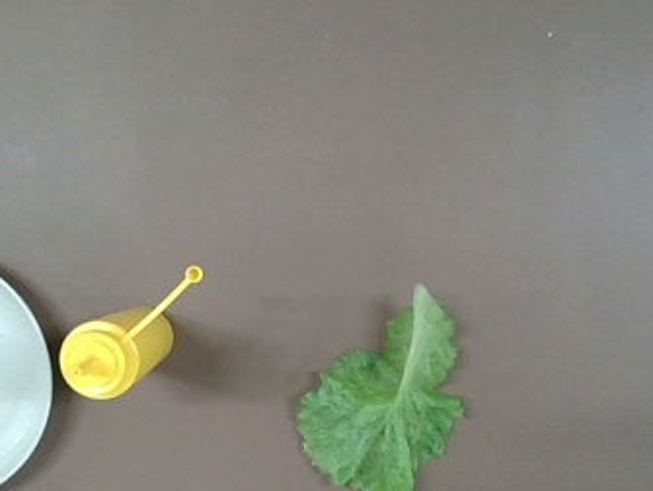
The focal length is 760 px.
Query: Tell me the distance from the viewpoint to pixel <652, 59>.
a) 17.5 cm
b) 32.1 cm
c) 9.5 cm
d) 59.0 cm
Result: d) 59.0 cm
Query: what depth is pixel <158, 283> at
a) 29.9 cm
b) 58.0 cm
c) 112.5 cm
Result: b) 58.0 cm
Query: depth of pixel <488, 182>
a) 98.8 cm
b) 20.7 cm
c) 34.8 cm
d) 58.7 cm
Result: d) 58.7 cm
